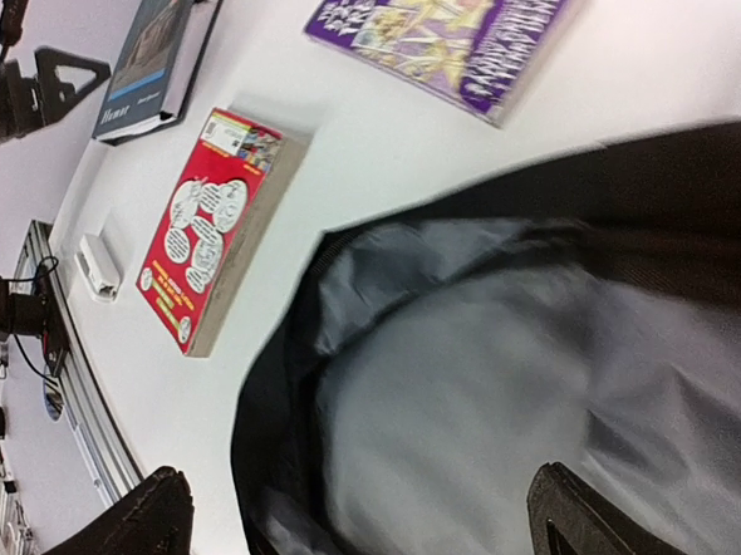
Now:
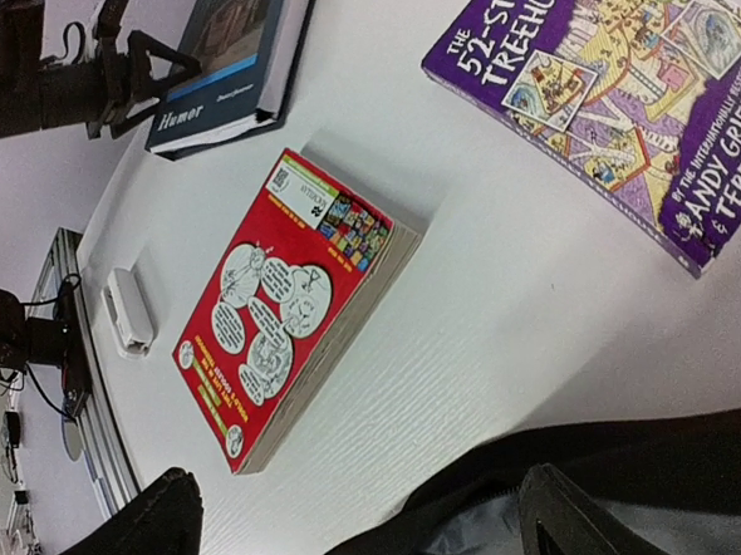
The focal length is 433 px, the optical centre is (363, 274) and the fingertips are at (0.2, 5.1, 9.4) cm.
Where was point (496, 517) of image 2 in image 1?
[348, 287]
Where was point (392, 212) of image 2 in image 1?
[286, 132]
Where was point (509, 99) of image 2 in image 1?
[357, 41]
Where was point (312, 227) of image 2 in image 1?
[233, 155]
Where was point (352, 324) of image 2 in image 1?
[263, 213]
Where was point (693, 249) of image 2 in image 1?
[485, 104]
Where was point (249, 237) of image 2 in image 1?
[190, 175]
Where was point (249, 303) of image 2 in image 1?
[191, 221]
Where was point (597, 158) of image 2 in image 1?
[414, 64]
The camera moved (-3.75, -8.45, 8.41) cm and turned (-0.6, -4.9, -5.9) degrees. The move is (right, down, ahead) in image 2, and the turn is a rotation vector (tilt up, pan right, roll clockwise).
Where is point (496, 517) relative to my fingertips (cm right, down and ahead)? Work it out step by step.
In image 1: (348, 287)
Lens distortion: too large to triangulate
Depth ≈ 13.7 cm
Right of the camera ≈ 4.9 cm
Down from the camera ≈ 8.9 cm
Offset = (right, down, depth) - fingertips = (4.9, 8.9, 13.7) - (0.2, 5.1, 9.4) = (4.7, 3.8, 4.3) cm
Between the fingers? no
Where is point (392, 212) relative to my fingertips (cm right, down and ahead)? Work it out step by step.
In image 1: (286, 132)
Lens distortion: too large to triangulate
Depth ≈ 25.9 cm
Right of the camera = (x - centre x) · depth / focal length = (392 - 363) · 25.9 / 433 = 1.7 cm
Down from the camera = (y - centre y) · depth / focal length = (212 - 274) · 25.9 / 433 = -3.7 cm
Offset = (right, down, depth) - fingertips = (1.7, -3.7, 25.9) - (0.2, 5.1, 9.4) = (1.5, -8.8, 16.5) cm
Between the fingers? no
